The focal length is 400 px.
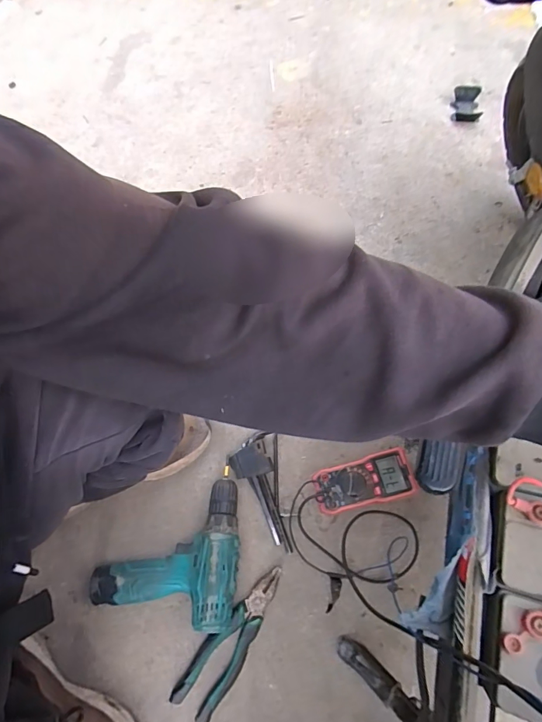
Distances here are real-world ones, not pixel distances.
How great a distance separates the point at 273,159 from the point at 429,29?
0.622 meters

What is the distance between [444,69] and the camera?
98.0 cm

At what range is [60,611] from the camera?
555 mm

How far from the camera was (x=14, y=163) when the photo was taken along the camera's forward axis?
165mm

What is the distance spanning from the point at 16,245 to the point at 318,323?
0.481 ft

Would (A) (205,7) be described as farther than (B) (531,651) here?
Yes

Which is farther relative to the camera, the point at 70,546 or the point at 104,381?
the point at 70,546

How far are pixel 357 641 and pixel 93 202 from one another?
1.909ft

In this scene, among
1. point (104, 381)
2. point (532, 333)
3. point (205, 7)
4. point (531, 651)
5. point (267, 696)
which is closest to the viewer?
point (532, 333)

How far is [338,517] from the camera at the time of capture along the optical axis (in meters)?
0.586

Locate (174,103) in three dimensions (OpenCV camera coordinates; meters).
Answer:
(-0.240, -0.640, 0.998)

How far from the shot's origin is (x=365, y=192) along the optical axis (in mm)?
831

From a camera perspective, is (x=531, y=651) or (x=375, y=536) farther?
(x=375, y=536)

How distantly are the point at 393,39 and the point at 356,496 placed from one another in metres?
1.152

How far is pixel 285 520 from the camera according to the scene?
589 millimetres

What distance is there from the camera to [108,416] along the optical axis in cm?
26.9

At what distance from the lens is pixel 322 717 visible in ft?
1.618

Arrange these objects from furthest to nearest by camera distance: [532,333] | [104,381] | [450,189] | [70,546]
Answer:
[450,189] > [70,546] > [104,381] > [532,333]

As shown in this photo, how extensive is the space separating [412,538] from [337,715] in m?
0.230

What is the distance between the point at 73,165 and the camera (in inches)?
7.06

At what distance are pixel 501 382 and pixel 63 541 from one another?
63.5cm

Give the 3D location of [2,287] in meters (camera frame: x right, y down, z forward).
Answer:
(-0.113, -0.031, 0.169)

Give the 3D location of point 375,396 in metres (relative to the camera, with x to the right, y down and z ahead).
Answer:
(0.058, 0.020, 0.225)
